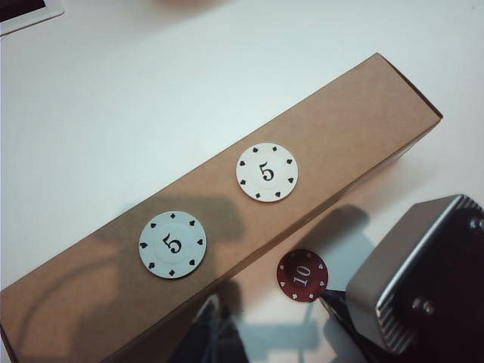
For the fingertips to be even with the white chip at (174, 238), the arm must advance 93 millimetres.
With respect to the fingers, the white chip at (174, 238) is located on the left.
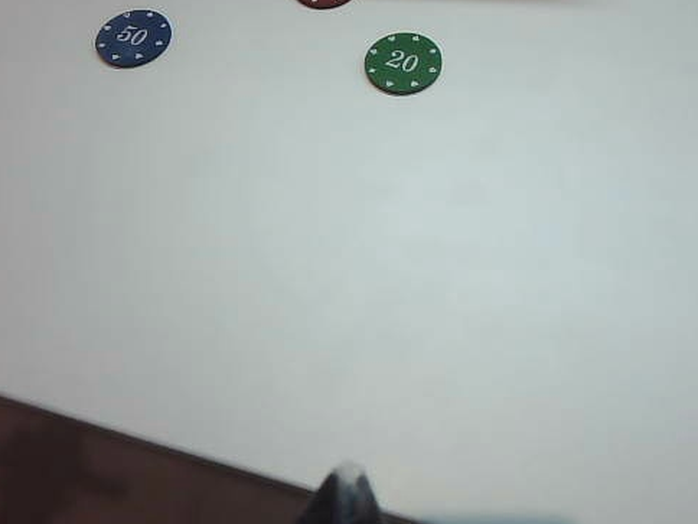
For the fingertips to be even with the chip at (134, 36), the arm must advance 278 millimetres.
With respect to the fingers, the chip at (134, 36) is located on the left.
